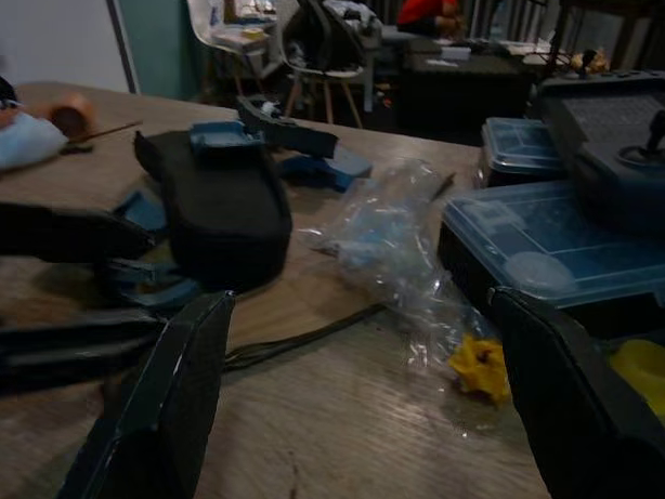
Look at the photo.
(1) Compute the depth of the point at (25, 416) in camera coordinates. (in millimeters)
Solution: 176 millimeters
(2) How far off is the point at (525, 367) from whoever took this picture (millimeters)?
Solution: 90 millimeters
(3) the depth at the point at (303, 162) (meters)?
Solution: 0.34 meters
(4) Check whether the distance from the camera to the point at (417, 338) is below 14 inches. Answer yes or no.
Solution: yes
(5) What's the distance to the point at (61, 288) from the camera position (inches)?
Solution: 10 inches
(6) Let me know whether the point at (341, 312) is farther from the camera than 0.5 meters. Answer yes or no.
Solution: no
